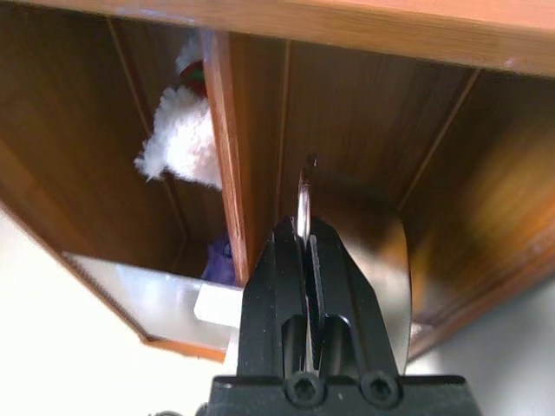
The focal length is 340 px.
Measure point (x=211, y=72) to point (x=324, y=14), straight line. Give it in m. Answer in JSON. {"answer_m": 0.064}
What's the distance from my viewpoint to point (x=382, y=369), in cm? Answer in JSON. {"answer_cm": 6.5}
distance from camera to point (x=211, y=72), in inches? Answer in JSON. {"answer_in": 5.8}
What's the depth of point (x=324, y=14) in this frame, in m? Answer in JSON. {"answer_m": 0.099}
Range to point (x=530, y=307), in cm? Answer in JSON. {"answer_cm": 19.2}
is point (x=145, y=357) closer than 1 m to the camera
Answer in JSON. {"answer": true}
